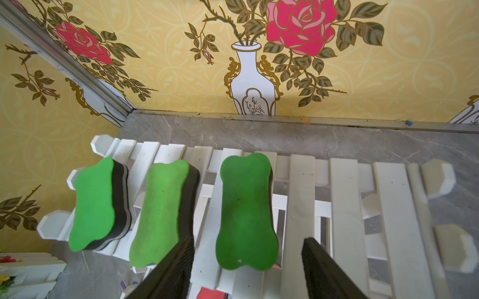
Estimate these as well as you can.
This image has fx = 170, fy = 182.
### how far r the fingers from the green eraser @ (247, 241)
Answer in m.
0.009

